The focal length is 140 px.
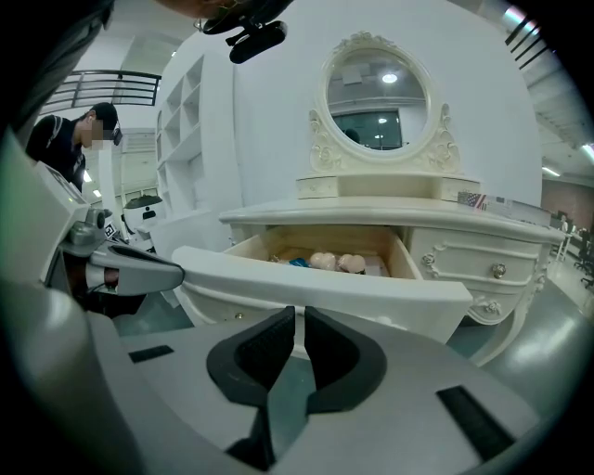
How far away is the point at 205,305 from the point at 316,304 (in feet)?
0.41

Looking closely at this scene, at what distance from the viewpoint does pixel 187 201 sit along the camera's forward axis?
108.2cm

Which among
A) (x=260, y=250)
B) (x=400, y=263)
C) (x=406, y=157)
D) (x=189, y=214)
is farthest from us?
(x=189, y=214)

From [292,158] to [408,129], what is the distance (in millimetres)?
574

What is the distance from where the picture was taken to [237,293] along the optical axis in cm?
12.5

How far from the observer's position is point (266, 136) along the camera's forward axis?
0.68 m

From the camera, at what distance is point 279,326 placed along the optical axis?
7.9 centimetres

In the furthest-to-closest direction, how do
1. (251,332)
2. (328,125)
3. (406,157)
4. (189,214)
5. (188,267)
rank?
(189,214), (328,125), (406,157), (188,267), (251,332)

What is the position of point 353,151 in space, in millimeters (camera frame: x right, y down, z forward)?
(225, -367, 515)

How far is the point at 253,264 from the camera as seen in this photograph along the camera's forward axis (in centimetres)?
13.8

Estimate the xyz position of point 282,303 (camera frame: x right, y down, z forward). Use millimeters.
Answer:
(-15, 57, 115)

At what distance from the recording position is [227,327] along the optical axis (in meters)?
0.07

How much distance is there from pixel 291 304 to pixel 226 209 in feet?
2.73

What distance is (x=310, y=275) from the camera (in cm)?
12.1

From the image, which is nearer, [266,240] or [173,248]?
[266,240]

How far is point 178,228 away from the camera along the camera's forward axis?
1.781 ft

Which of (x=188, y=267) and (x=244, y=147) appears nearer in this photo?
(x=188, y=267)

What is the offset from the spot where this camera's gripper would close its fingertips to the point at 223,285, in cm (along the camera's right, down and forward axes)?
(-7.0, -0.6, 2.0)

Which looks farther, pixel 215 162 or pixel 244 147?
pixel 244 147

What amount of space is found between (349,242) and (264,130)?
2.548ft

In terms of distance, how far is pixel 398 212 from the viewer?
0.20 meters

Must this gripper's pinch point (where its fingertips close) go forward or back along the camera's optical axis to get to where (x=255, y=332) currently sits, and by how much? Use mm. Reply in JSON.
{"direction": "back", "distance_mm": 41}

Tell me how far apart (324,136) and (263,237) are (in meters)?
0.53

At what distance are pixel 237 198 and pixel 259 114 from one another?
535 mm

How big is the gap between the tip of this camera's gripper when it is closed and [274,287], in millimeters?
21

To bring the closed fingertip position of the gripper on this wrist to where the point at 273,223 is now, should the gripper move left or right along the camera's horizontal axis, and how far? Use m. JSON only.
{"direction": "left", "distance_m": 0.048}

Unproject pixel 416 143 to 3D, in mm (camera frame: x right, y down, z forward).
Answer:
(467, -382, 399)
